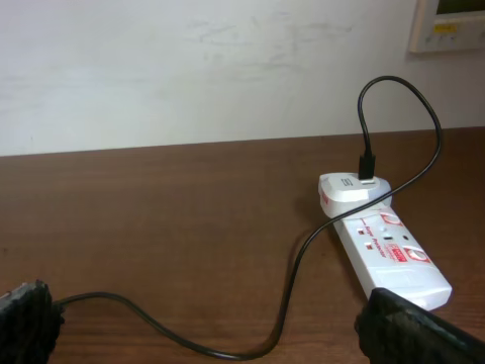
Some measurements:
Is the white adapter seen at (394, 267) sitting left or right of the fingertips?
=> Right
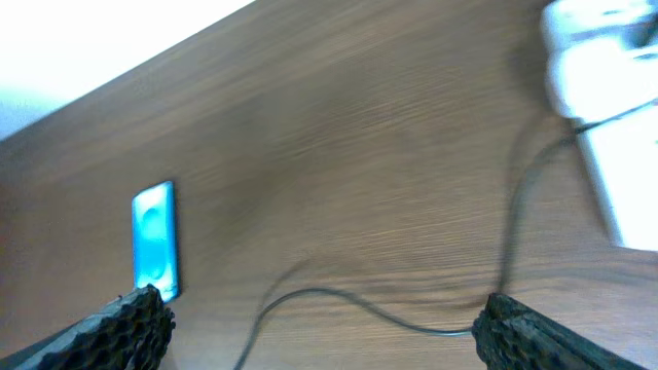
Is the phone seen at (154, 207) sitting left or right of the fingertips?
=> Left
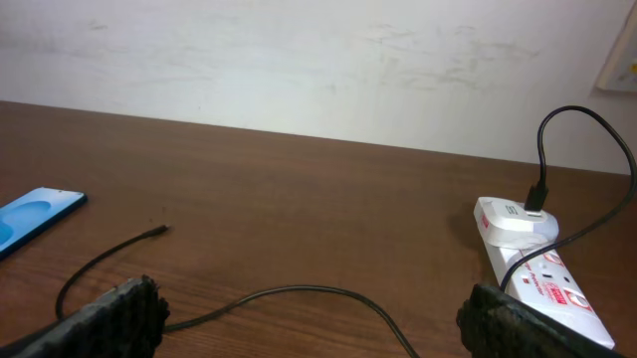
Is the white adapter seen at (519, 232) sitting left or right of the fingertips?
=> Right
